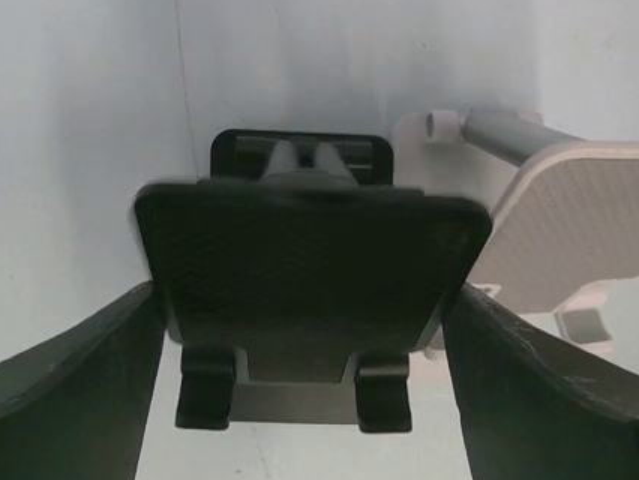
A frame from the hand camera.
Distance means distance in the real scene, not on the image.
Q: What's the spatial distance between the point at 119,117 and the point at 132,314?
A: Straight line: 12cm.
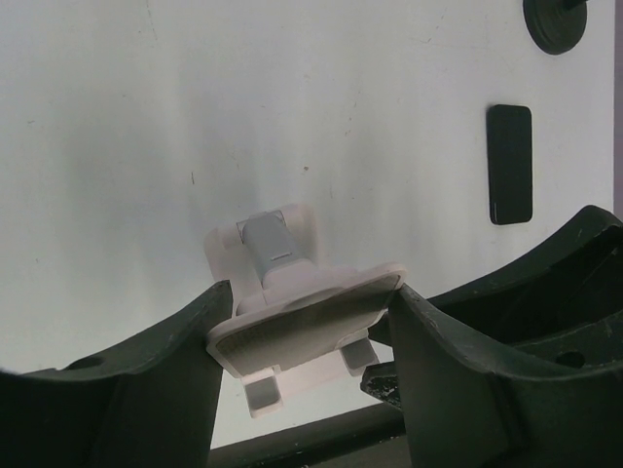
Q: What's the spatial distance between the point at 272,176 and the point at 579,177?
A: Straight line: 46cm.
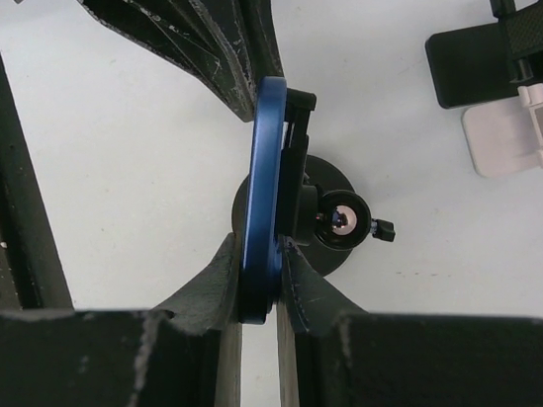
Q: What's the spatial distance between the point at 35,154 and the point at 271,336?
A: Straight line: 27cm.
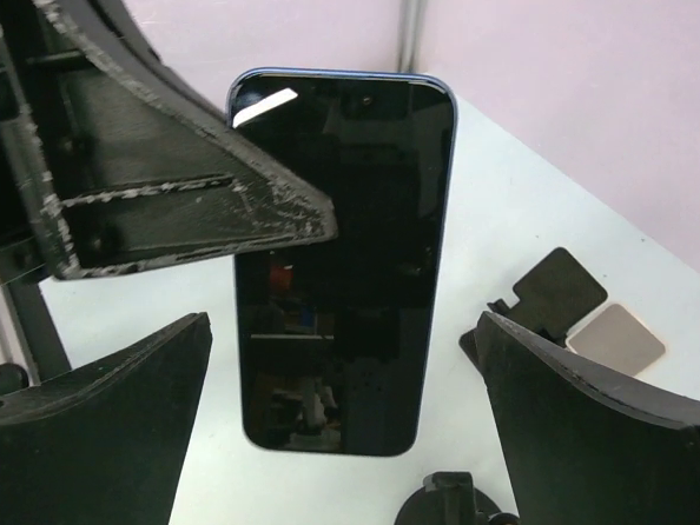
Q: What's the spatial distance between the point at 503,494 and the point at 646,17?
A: Straight line: 52cm.
